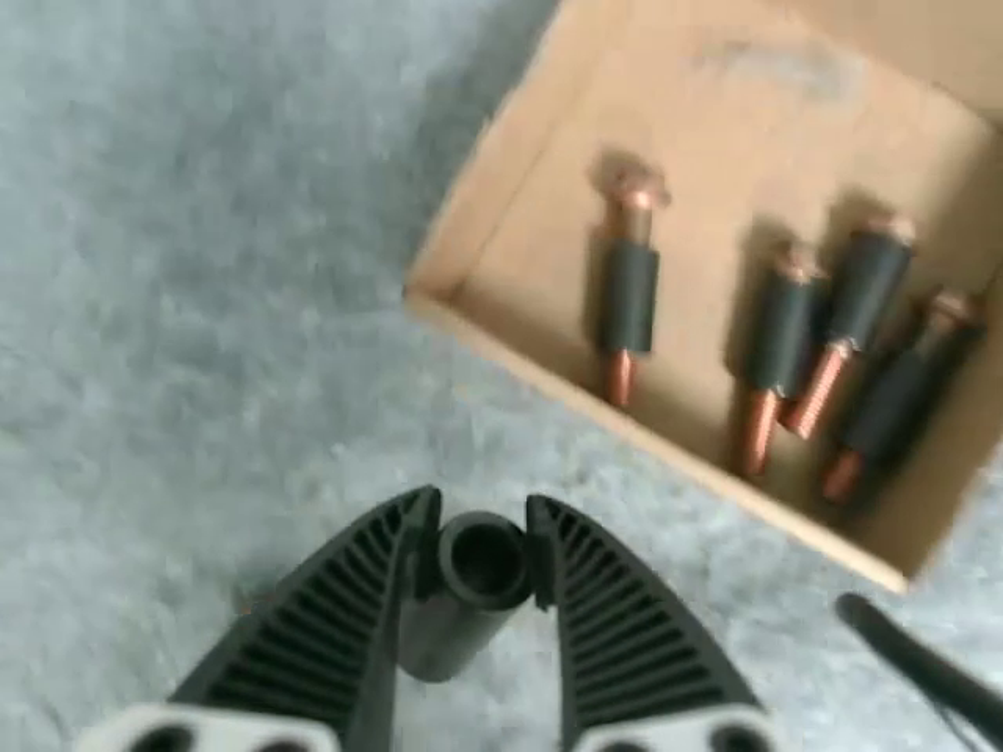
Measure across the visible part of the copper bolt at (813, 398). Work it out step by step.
Physical size ≈ 3.2 cm
Opposite edges: (794, 432), (847, 343)
Size in pixels = √((847 - 794)² + (432 - 343)²) = 104 px
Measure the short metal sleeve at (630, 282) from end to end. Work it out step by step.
Physical size ≈ 3.4 cm
Opposite edges: (625, 350), (634, 243)
Size in pixels = √((634 - 625)² + (350 - 243)²) = 107 px
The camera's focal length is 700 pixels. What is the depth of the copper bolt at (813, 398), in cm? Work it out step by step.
Distance from the camera = focal length × physical size / size in pixels = 700 × 3.2 / 104 = 21.5 cm
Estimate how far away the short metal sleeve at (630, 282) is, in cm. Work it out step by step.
Distance from the camera = focal length × physical size / size in pixels = 700 × 3.4 / 107 = 22.2 cm
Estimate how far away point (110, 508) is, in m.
0.254
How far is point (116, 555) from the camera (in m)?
0.253
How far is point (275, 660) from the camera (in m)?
0.084
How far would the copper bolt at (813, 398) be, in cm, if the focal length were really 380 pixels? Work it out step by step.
Distance from the camera = focal length × physical size / size in pixels = 380 × 3.2 / 104 = 11.7 cm
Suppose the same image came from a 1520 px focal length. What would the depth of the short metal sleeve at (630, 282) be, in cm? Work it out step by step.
Distance from the camera = focal length × physical size / size in pixels = 1520 × 3.4 / 107 = 48.3 cm
